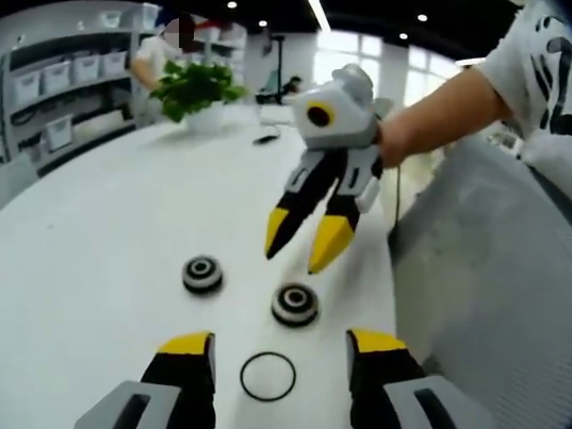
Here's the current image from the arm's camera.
Q1. If you measured straight from the spot at pixel (339, 314) to the spot at pixel (170, 251) with a ruler, what would you get?
A1. 20.9 cm

Q2. Give me the direct distance from the spot at pixel (450, 252) to the spot at pixel (274, 345).
A2. 21.8 cm

Q3. So how much further back is the spot at pixel (402, 91) than the spot at pixel (125, 261), then?
A3. 358.0 cm

Q4. Tell me how far into the scene the spot at pixel (339, 314) sits, measured from the camera.
A4. 19.8 cm

Q5. How much distance lies between the spot at pixel (196, 302) and the spot at pixel (402, 91), point to point?
A5. 517.4 cm

Q6. How far away from the viewer does the spot at pixel (450, 252) sit?
A6. 21.2 cm

